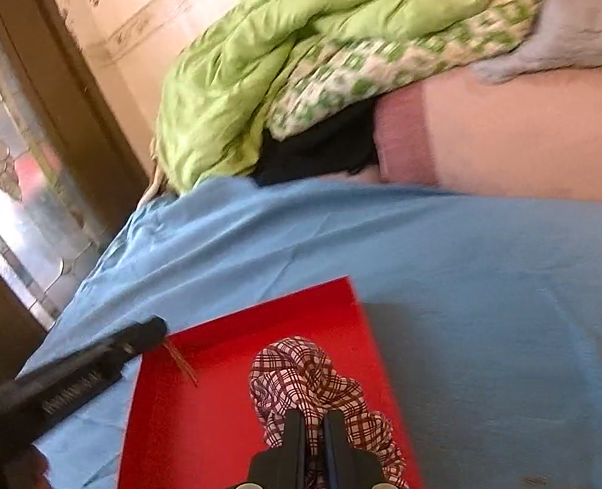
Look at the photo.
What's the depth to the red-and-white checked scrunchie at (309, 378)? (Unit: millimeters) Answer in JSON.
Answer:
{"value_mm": 138}
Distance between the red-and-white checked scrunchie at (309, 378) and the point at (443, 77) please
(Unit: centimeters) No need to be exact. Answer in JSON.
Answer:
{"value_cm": 52}
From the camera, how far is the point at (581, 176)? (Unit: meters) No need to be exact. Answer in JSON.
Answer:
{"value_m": 0.41}
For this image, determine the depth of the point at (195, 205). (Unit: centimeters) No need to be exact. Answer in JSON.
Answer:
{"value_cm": 70}
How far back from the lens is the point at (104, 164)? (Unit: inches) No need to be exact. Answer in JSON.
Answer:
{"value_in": 42}
